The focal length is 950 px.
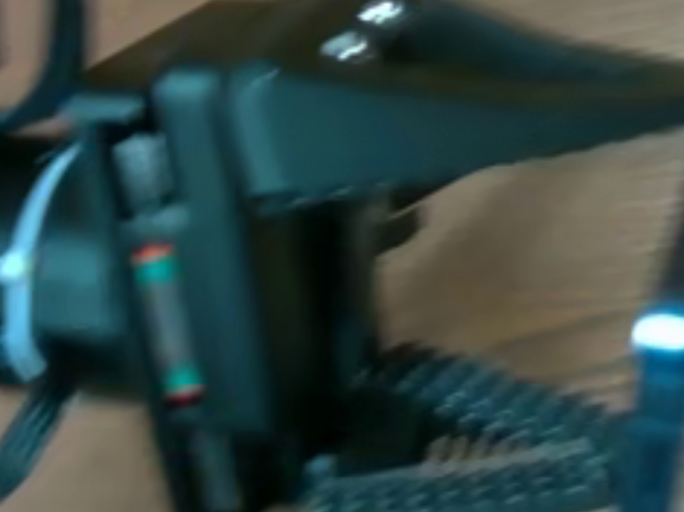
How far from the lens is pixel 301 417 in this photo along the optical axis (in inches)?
7.89

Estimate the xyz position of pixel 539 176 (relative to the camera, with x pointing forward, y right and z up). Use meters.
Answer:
(0.382, 0.081, 0.033)

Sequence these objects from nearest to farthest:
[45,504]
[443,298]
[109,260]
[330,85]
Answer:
1. [330,85]
2. [109,260]
3. [443,298]
4. [45,504]

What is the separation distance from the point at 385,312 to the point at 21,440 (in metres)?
0.225

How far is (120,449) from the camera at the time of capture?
1.542 ft

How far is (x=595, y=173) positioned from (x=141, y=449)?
249 millimetres

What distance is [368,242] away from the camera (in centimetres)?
21.9

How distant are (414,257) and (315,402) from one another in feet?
0.667

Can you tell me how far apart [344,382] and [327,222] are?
1.56 inches

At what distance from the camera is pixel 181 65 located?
0.495 ft

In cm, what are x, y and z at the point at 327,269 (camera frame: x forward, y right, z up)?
(20.8, -0.2, -0.3)

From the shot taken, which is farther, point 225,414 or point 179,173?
point 225,414

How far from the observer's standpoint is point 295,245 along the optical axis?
17.7 cm

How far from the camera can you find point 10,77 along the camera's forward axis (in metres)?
0.581

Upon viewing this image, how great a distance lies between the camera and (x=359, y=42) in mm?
160

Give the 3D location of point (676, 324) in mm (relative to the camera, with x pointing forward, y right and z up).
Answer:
(102, 38, -8)

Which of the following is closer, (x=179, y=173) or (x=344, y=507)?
(x=179, y=173)

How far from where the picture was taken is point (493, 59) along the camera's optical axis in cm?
17.6

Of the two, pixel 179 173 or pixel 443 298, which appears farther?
pixel 443 298

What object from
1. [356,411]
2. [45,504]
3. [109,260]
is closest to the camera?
[109,260]

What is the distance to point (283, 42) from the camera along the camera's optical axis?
5.93 inches

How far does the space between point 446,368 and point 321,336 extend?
0.116 feet

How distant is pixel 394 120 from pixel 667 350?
0.062 metres
